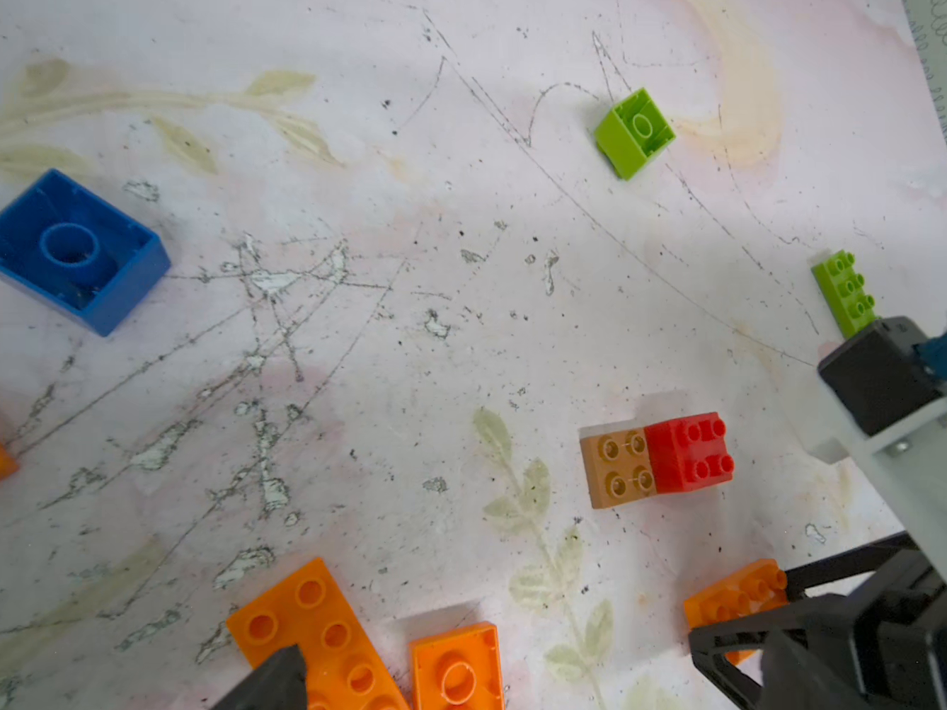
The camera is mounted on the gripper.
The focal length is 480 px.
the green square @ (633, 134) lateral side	Right
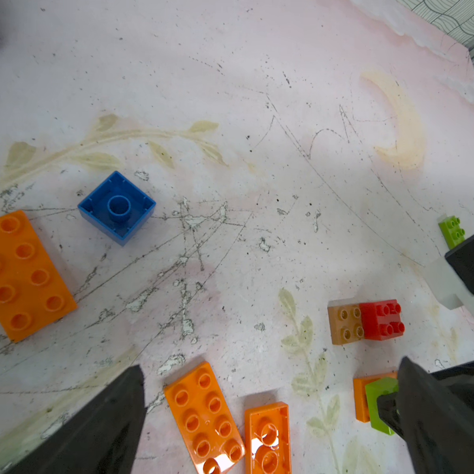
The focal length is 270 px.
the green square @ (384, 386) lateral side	Right
